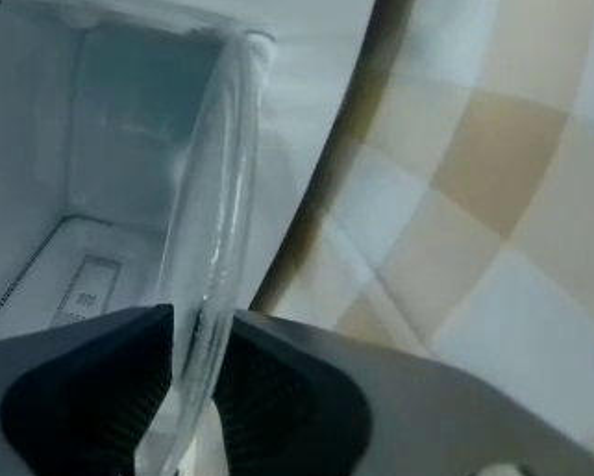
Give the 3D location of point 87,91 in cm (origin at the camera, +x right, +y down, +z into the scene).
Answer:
(-22.9, -16.1, 22.5)

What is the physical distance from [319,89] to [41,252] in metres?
0.368

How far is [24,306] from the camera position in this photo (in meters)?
0.204

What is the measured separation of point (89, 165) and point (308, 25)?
33.5cm

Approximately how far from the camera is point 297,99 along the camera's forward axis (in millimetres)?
102

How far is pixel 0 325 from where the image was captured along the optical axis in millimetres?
164

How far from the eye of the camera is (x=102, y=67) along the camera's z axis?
0.212m

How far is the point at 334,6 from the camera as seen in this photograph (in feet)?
0.277

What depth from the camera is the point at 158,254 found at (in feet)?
1.207

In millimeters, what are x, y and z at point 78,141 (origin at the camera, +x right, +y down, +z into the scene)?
(-263, -111, 258)

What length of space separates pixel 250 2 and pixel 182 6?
25mm

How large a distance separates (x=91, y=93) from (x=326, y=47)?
290 millimetres

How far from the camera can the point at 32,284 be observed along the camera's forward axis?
22.8 centimetres

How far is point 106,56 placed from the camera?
0.668 ft
